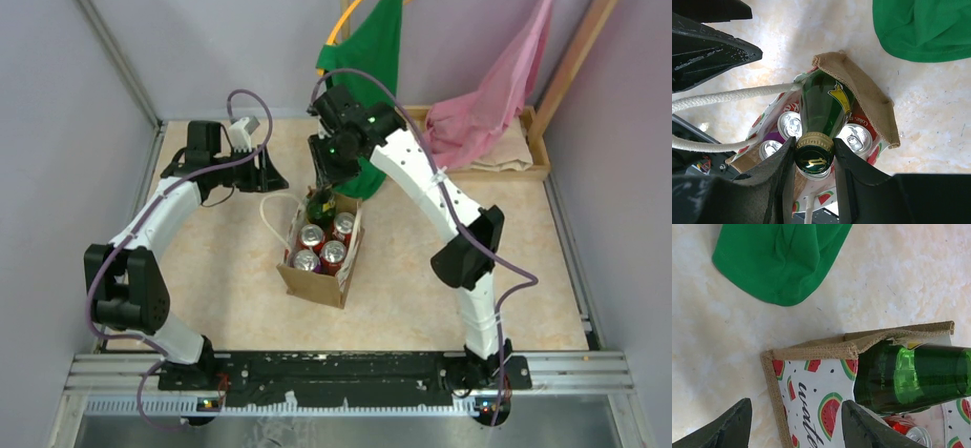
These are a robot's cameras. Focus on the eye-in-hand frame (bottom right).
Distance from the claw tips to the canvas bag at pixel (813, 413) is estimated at 9.7 cm.
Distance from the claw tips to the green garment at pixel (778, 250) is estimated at 21.5 cm.
